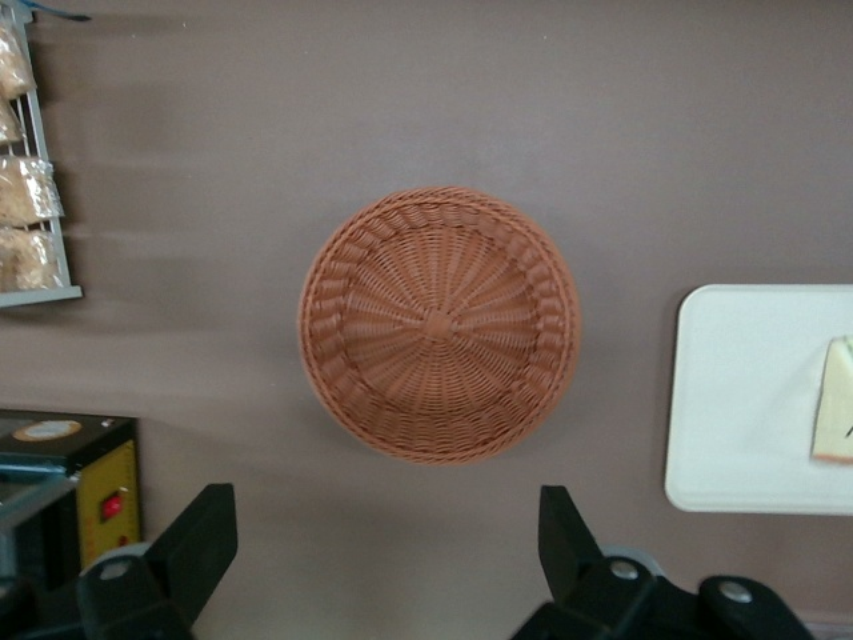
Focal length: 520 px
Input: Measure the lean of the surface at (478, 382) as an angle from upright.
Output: about 88°
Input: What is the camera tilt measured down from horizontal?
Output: about 81°
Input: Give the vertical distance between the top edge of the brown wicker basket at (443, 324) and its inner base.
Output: about 4.9 centimetres
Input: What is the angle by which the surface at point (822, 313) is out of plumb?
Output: about 90°
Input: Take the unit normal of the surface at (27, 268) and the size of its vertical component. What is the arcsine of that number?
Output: about 72°
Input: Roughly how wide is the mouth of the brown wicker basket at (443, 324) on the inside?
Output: about 27.5 centimetres
